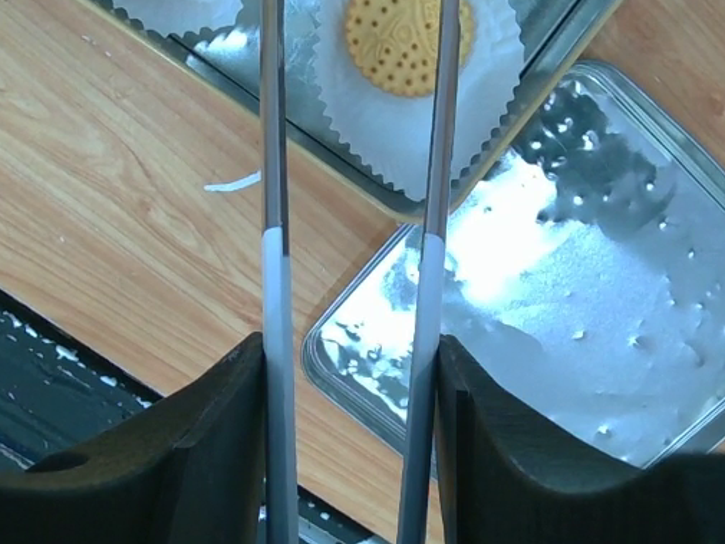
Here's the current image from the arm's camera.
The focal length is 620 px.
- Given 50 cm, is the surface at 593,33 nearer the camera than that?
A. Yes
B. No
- A.
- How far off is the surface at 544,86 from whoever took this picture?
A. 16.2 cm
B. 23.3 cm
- B.
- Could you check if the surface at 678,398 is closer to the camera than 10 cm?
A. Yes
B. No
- B.
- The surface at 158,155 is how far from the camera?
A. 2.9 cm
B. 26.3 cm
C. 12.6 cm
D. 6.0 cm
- B.
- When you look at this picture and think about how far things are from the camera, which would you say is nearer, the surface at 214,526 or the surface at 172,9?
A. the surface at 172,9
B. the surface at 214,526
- B.
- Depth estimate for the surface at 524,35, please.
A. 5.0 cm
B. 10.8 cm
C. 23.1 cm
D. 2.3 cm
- C.
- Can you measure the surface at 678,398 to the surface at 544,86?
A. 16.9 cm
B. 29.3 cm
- A.
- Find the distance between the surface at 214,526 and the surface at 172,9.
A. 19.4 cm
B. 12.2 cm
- A.
